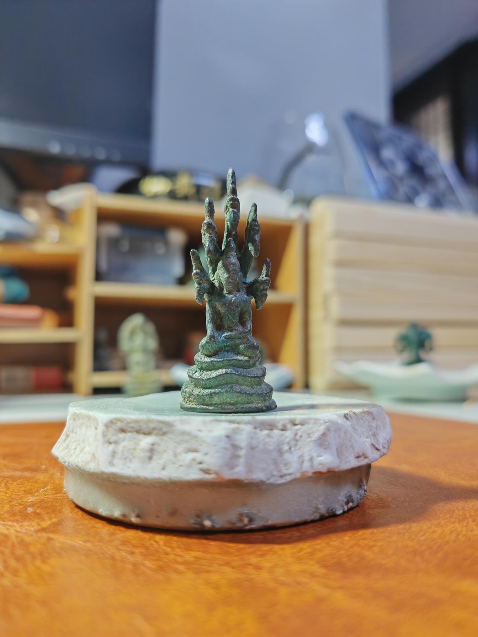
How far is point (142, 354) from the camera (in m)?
0.323
